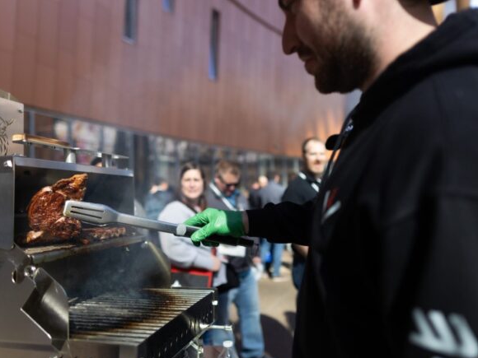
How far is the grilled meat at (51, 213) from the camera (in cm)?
181.2
